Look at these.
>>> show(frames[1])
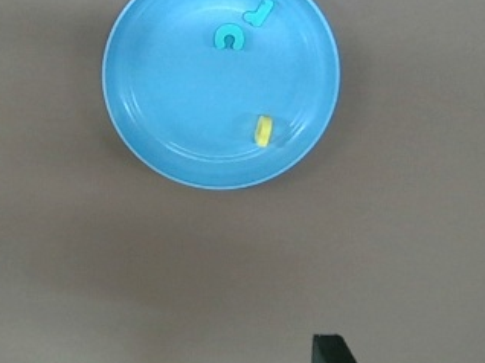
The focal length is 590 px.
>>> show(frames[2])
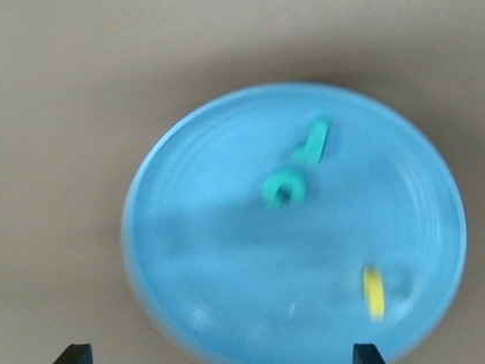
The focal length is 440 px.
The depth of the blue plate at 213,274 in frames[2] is 0.290 m.
